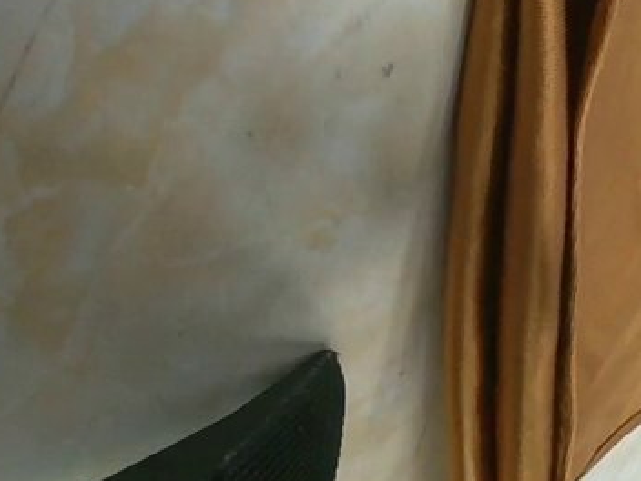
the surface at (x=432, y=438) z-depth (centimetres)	20.8
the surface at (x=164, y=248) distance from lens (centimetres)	11.1
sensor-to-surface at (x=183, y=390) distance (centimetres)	12.8
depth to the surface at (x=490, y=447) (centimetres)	17.4
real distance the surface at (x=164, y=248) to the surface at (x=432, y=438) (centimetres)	12.1
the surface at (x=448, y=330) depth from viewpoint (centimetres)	16.3
